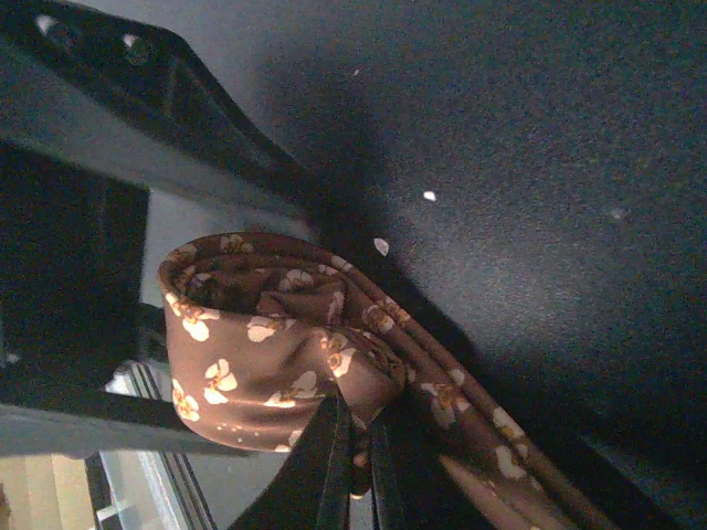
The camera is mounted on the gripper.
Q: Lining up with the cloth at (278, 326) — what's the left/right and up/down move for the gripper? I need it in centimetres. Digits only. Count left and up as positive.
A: 1.7, 2.4
